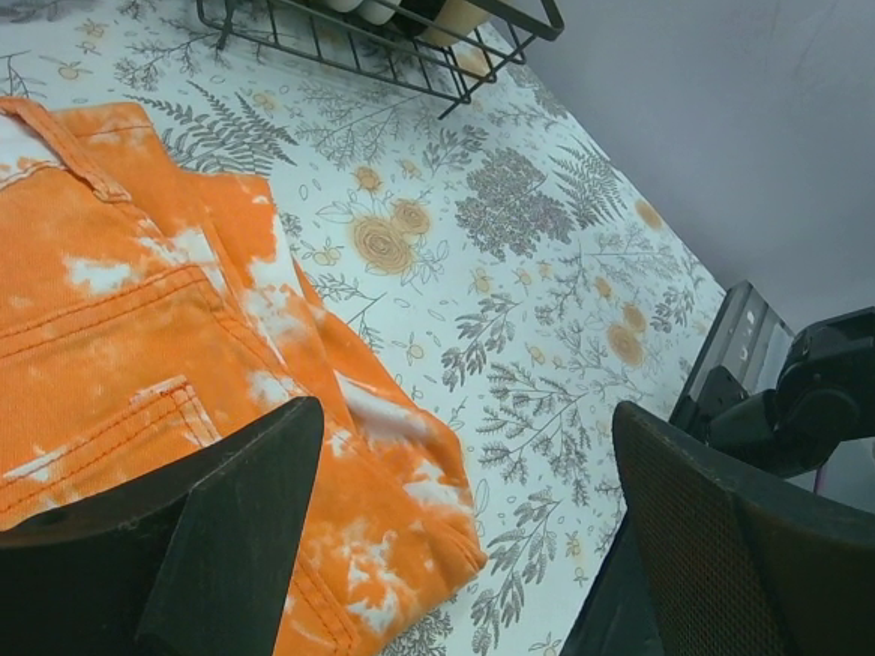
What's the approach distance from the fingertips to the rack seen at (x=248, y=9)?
36.2cm
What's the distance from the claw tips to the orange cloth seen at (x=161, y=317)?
14.7cm
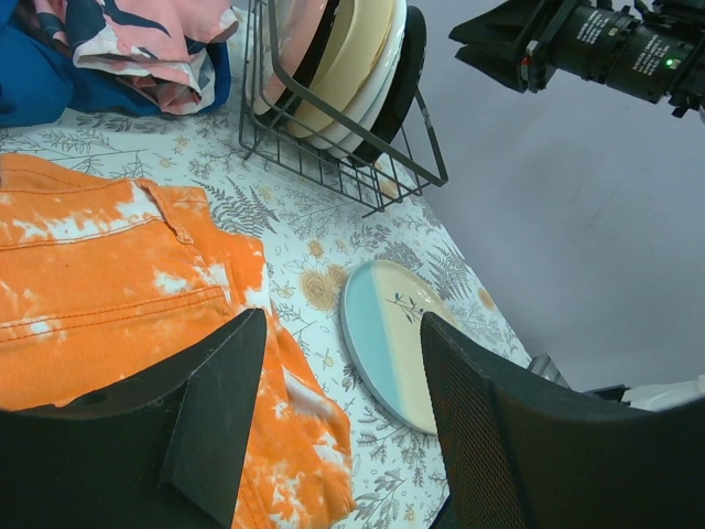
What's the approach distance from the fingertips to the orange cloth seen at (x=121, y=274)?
8.5cm
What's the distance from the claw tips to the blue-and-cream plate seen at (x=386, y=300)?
35.2cm
